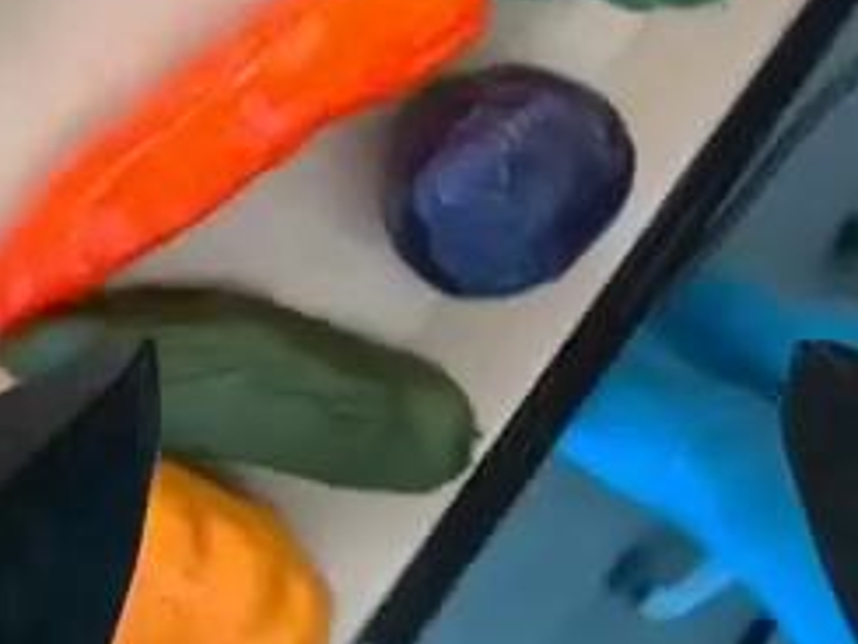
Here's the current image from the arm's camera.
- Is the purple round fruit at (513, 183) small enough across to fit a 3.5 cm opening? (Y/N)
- N
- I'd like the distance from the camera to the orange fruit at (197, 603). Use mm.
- 256 mm
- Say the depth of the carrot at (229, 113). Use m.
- 0.234 m
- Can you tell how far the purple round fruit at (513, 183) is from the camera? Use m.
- 0.280 m
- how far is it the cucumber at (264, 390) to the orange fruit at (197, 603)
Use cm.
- 5.1 cm
